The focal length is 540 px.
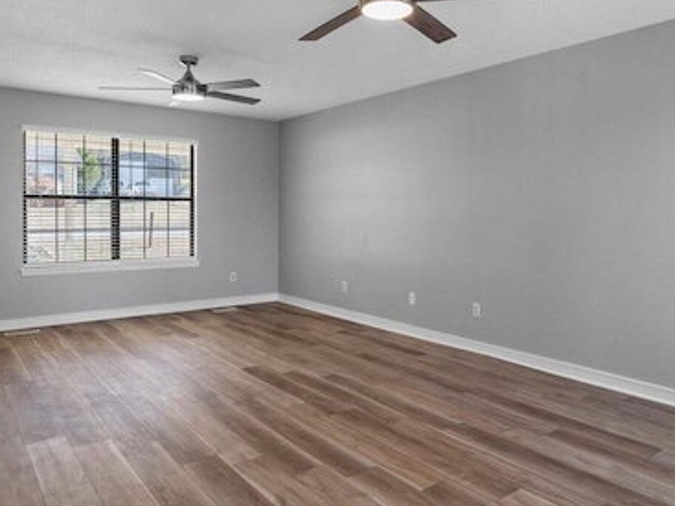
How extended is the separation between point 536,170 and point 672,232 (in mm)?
1202

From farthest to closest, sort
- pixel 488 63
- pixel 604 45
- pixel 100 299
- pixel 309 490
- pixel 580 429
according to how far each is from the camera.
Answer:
pixel 100 299 → pixel 488 63 → pixel 604 45 → pixel 580 429 → pixel 309 490

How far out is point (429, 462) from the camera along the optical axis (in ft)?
9.30

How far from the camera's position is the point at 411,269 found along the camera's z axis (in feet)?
18.6

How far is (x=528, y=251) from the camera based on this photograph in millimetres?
4461

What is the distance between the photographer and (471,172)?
494cm

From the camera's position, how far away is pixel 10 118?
6027mm

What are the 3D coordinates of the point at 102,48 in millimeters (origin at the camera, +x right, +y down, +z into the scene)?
(-1849, -1634, 4393)

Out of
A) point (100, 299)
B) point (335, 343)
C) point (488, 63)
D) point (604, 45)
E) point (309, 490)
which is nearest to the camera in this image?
point (309, 490)

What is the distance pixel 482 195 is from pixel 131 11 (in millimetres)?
3136

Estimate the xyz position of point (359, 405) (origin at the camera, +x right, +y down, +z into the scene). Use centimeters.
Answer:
(16, 99, 368)

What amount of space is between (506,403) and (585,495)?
1.19 m

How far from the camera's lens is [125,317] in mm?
6789

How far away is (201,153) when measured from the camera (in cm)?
719

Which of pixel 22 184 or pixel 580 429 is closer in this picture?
pixel 580 429

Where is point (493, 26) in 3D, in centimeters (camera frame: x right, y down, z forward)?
(110, -159, 360)

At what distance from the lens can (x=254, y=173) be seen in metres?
7.65

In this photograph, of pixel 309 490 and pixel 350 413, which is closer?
pixel 309 490

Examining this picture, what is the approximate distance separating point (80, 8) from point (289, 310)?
4.44m

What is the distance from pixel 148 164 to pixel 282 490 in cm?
533

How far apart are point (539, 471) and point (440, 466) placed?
0.49 meters

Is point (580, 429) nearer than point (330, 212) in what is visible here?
Yes

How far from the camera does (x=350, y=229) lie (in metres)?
6.51
